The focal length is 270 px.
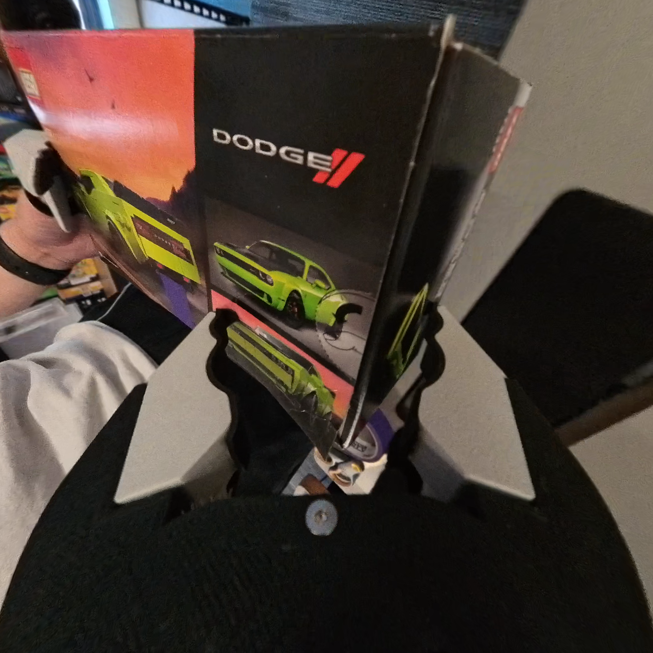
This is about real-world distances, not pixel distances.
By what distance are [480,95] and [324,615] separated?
111 millimetres

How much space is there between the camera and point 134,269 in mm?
201

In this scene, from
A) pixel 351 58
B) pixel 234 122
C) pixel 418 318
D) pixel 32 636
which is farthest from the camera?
pixel 418 318

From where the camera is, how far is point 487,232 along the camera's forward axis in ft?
0.604

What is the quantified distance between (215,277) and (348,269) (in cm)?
8.0

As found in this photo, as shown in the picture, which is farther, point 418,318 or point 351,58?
point 418,318

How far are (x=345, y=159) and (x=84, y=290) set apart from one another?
163.0 centimetres

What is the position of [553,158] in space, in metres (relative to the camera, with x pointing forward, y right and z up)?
(0.150, 0.124, 0.092)

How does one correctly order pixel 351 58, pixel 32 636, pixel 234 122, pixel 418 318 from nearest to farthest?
pixel 32 636 < pixel 351 58 < pixel 234 122 < pixel 418 318

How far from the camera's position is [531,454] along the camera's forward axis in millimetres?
64

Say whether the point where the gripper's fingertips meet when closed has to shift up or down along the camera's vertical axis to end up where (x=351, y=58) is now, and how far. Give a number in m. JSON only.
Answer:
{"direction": "up", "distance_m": 0.047}

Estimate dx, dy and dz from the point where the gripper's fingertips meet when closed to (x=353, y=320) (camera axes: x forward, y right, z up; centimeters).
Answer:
(-5.9, 1.1, -1.1)

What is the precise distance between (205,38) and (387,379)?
5.27 inches

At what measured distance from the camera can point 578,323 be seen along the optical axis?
174 mm

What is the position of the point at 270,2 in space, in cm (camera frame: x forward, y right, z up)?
(88.7, -18.2, 104.9)

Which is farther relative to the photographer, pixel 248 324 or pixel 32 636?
pixel 248 324

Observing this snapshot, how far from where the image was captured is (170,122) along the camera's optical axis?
10.6 cm

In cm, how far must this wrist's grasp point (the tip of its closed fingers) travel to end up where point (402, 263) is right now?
7.7

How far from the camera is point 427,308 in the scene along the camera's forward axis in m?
0.123

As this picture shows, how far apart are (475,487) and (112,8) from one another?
192.1cm

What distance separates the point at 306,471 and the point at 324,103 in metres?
0.657

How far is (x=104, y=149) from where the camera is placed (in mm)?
146

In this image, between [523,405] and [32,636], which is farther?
[523,405]

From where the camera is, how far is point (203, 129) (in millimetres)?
97

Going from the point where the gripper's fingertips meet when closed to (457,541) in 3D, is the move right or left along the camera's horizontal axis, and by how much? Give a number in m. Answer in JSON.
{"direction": "right", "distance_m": 0.024}

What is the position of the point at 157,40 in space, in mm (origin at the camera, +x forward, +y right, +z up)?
(91, -56, 95)

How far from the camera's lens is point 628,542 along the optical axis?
0.214 m
